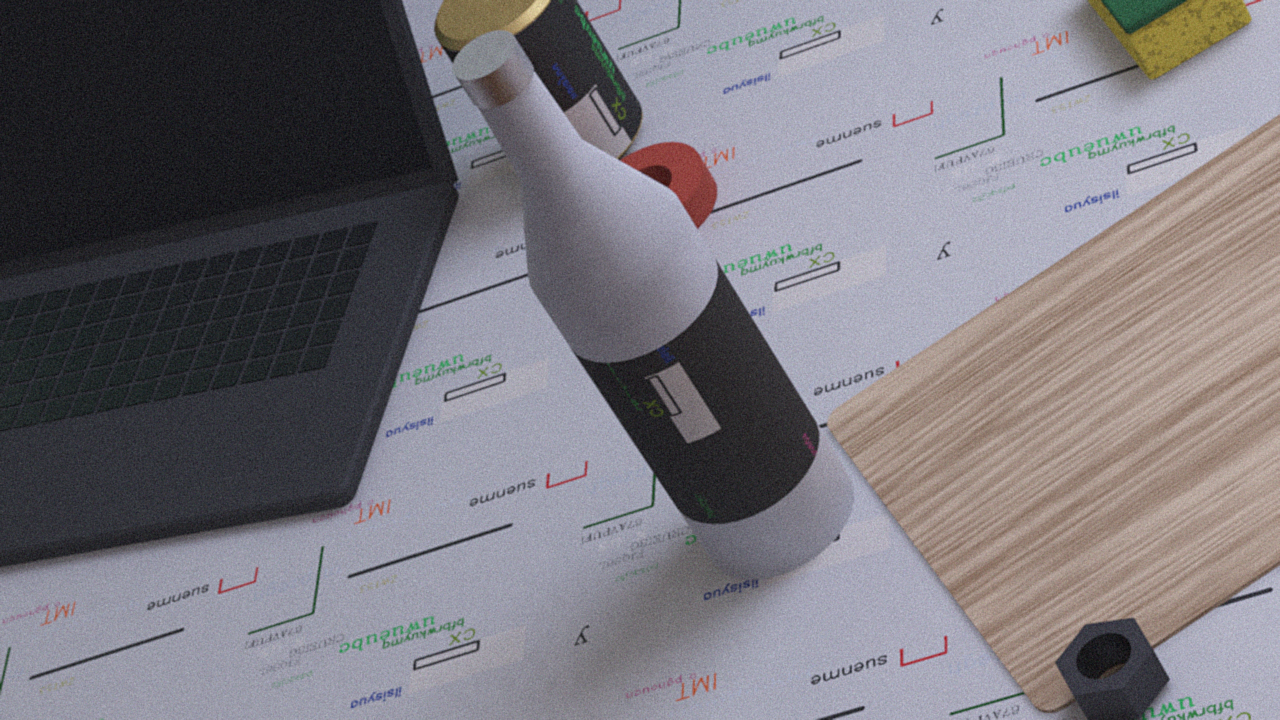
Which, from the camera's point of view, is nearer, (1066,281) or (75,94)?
(1066,281)

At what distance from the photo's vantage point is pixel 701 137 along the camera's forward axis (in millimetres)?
2003

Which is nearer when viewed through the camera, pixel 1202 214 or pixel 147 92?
pixel 1202 214

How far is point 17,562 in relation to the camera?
6.592 ft

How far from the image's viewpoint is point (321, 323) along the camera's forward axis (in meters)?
2.021

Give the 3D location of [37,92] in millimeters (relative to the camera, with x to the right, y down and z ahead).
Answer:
(-345, -153, 2147)

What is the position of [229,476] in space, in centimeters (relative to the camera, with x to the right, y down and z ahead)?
(-21.5, 6.1, 196.1)

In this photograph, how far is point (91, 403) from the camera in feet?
6.776

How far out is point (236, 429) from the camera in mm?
1988

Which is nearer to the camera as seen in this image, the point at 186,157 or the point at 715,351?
the point at 715,351

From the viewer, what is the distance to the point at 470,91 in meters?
1.580

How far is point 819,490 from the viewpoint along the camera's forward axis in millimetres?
1720

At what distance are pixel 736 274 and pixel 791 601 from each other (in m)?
0.244

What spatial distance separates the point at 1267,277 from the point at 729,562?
0.918ft

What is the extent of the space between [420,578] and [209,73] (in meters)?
0.387

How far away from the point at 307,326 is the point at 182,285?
0.116 m

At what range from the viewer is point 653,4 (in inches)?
83.18
